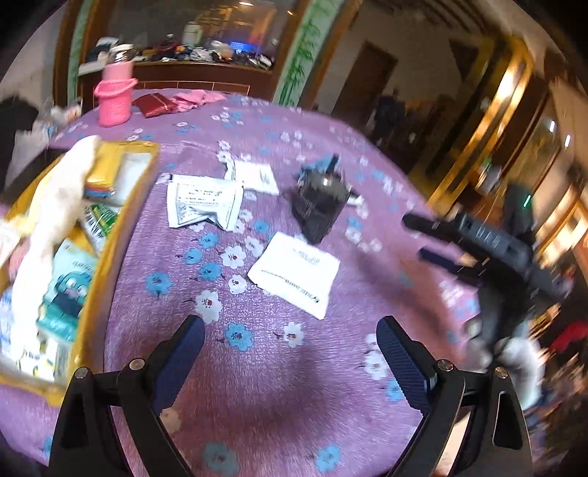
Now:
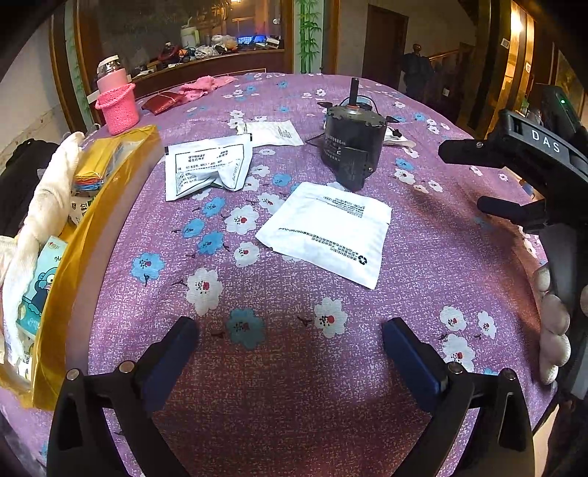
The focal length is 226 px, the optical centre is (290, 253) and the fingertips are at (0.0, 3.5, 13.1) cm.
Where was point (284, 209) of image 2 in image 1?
[265, 255]
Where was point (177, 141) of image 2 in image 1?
[171, 162]
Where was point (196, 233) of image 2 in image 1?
[197, 261]
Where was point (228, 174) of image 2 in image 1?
[222, 215]
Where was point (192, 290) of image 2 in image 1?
[199, 304]
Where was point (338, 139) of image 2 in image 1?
[309, 201]
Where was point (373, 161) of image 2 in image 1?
[332, 222]
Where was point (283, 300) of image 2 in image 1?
[264, 321]
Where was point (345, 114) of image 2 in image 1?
[320, 185]
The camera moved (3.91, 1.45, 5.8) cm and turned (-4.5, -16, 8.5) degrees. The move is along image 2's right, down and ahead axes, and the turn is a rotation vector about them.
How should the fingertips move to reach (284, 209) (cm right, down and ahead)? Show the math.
Match in image 1: (265, 255)
Lens distortion: small
Corrected for the turn = (265, 255) rotated by (4.5, 16, -8.5) degrees = (328, 236)
Disparity in x = 328 − 284 = 44 px
Pixels from centre = 328 − 290 = 38 px
Depth = (focal length × move right − pixels from centre × move ahead) / disparity = (226 × 3.91 − 38 × 5.8) / 44 = (883.66 − 220.4) / 44 = 663.26 / 44 = 15.1 cm
Right of the camera = (x − centre x) × depth / focal length = (284 − 290) × 15.1 / 226 = -0.4 cm
Down from the camera = (y − centre y) × depth / focal length = (209 − 253) × 15.1 / 226 = -2.9 cm
Offset = (right, down, depth) − fingertips = (-0.4, -2.9, 15.1) − (0.0, 3.5, 13.1) = (-0.4, -6.4, 2.0) cm
Is that point where the fingertips would close? no
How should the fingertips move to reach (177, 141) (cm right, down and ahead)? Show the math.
Match in image 1: (171, 162)
Lens distortion: large, but it has little effect on this depth
Corrected for the turn = (171, 162) rotated by (4.5, 16, -8.5) degrees = (228, 165)
Disparity in x = 228 − 177 = 51 px
Pixels from centre = 228 − 290 = -62 px
Depth = (focal length × move right − pixels from centre × move ahead) / disparity = (226 × 3.91 − (-62) × 5.8) / 51 = (883.66 − (-359.6)) / 51 = 1243.26 / 51 = 24.4 cm
Right of the camera ≈ -15.0 cm
Down from the camera ≈ -14.8 cm
Offset = (right, down, depth) − fingertips = (-15.0, -14.8, 24.4) − (0.0, 3.5, 13.1) = (-15.0, -18.3, 11.3) cm
Is that point where the fingertips would close? no
